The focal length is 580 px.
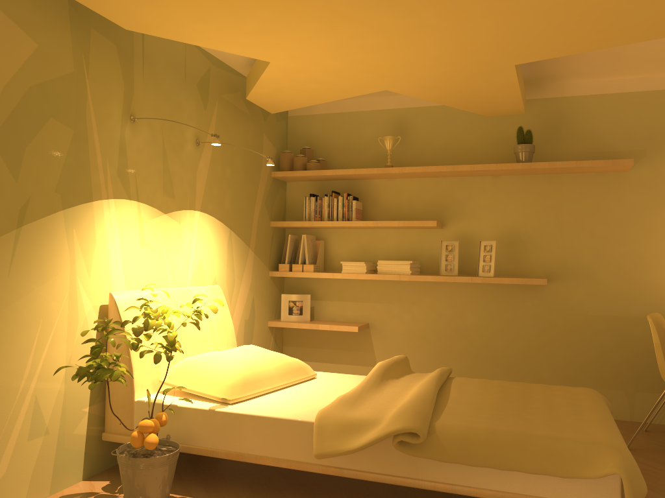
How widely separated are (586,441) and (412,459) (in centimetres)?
65

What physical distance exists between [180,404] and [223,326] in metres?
0.97

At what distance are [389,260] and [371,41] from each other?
2.10 m

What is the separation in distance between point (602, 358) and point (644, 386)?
1.04ft

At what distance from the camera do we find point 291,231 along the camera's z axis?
4881 millimetres

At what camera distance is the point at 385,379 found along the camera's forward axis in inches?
119

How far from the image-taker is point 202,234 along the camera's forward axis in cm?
368

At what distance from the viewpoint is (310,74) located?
3.35 meters

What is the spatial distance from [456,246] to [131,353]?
8.10 ft

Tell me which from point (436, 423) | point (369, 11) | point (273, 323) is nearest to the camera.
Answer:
point (436, 423)

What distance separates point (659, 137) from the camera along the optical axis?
398 cm

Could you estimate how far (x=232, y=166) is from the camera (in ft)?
13.2

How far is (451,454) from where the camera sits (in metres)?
2.18

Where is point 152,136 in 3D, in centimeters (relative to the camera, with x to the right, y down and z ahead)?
(-100, -62, 319)

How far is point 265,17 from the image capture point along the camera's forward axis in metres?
2.58

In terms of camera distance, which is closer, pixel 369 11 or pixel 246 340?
pixel 369 11

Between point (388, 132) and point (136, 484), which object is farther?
point (388, 132)

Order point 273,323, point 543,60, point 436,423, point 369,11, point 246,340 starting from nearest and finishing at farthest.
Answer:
point 436,423 < point 369,11 < point 543,60 < point 246,340 < point 273,323

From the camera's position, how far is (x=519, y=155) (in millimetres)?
4065

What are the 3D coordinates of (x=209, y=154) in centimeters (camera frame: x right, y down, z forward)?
(-80, -62, 374)

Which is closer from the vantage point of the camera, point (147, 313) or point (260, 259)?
point (147, 313)

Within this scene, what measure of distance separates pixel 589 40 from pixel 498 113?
4.45 feet

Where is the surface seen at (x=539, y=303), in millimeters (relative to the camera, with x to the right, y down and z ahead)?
(1515, 396, 4206)
